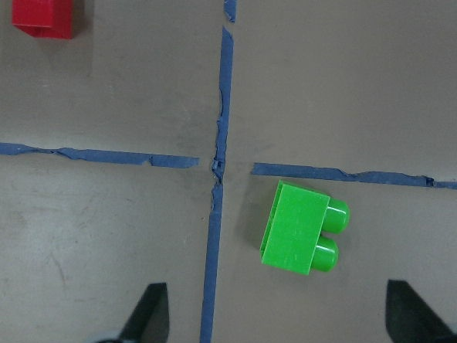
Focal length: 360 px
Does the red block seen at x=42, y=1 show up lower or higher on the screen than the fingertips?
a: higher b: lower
a
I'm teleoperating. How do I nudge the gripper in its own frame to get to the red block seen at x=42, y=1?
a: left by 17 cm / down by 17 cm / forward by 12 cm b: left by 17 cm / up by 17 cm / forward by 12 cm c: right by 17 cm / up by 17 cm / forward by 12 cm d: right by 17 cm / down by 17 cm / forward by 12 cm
b
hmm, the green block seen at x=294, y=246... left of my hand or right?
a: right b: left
a
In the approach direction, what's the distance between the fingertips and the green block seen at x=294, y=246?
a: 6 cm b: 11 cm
b
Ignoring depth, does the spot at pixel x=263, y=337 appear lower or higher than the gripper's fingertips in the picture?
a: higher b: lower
b
